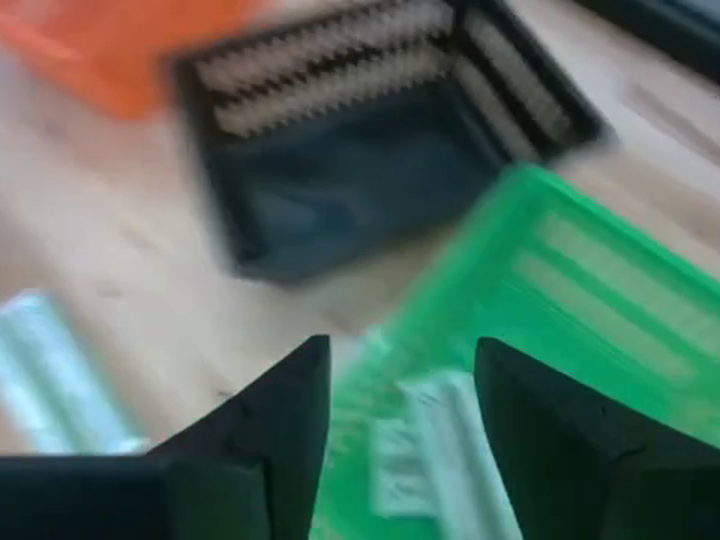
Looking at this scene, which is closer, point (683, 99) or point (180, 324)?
point (180, 324)

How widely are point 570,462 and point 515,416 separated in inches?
0.69

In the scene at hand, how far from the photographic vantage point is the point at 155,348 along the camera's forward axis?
20.6cm

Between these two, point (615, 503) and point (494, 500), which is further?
point (494, 500)

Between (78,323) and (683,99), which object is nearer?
(78,323)

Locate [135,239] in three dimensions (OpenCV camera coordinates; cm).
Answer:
(-10.5, -1.4, 22.8)

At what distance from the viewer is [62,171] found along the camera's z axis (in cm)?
24.5

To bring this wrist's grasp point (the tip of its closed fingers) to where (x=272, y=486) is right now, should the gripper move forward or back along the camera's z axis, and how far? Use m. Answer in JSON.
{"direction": "back", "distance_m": 0.048}

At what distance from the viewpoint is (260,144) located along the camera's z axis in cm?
24.9

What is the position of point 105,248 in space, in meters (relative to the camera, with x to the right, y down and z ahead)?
(-0.119, -0.010, 0.226)

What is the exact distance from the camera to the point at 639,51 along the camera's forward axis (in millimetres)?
280

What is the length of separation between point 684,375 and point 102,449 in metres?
0.230

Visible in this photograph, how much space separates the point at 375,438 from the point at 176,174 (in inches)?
6.29

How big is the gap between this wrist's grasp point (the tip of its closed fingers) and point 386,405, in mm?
92

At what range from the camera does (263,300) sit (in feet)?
0.707

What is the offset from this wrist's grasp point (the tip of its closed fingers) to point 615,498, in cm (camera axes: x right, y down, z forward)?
(2.0, 0.9, -5.1)

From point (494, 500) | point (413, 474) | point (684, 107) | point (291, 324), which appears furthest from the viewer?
point (684, 107)

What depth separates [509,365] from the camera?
89 mm

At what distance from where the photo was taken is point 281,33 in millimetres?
213

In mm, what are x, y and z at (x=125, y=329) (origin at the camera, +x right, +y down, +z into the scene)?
(-102, 26, 210)

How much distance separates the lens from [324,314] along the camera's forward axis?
0.213 meters

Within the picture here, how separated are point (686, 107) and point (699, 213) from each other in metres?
0.069

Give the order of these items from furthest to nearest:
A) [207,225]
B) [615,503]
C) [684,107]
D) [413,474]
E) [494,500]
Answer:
[684,107]
[207,225]
[413,474]
[494,500]
[615,503]

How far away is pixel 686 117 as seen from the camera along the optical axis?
0.852ft

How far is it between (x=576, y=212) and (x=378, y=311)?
8.9cm

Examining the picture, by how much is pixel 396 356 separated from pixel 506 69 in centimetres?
14.9

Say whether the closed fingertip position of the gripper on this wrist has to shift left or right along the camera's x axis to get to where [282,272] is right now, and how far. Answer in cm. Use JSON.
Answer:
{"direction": "left", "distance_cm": 4.1}
